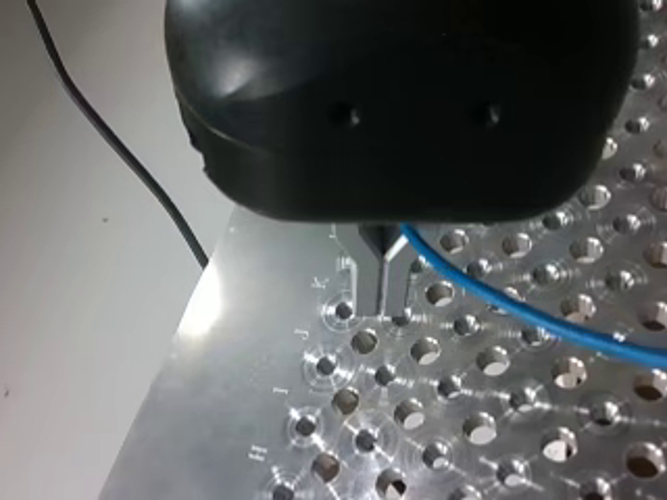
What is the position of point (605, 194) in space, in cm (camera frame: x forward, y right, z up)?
(20.0, 8.5, 1.7)

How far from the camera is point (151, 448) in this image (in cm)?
20.3

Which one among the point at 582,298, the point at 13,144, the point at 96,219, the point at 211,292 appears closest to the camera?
the point at 582,298

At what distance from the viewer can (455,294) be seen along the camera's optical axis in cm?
19.8

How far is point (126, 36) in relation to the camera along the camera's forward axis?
1639mm

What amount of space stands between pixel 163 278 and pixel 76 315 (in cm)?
18.8

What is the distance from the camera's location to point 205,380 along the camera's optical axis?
21.1 centimetres

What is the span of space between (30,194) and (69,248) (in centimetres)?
24.7

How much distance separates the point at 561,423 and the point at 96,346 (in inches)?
42.56

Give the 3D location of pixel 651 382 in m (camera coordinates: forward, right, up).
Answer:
(0.164, 0.082, -0.034)

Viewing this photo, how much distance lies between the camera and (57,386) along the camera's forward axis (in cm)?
111.0

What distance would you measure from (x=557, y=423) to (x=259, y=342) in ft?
0.319

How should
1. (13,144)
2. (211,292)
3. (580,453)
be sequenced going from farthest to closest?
(13,144) > (211,292) > (580,453)

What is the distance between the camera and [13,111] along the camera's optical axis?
1.680 m

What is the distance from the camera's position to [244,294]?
22.7 centimetres

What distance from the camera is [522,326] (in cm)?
18.5

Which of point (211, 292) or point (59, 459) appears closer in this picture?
point (211, 292)

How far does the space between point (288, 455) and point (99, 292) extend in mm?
1100

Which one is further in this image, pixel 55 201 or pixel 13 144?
pixel 13 144

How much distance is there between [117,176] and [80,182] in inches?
3.99

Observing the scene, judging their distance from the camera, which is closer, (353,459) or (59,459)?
(353,459)

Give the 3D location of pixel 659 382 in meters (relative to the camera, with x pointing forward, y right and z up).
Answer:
(0.164, 0.084, -0.034)

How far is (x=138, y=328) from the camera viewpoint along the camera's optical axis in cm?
111.6
